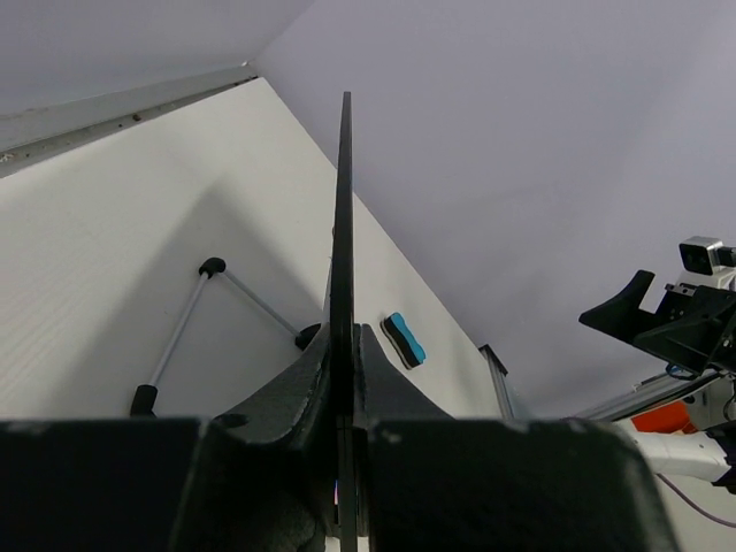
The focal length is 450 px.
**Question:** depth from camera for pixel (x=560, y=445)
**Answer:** 0.033 meters

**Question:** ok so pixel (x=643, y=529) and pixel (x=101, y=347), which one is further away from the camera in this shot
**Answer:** pixel (x=101, y=347)

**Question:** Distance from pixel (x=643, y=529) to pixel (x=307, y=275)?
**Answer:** 0.460 meters

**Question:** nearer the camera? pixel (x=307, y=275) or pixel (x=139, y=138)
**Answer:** pixel (x=139, y=138)

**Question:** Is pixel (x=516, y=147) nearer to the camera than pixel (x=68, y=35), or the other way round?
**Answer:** pixel (x=68, y=35)

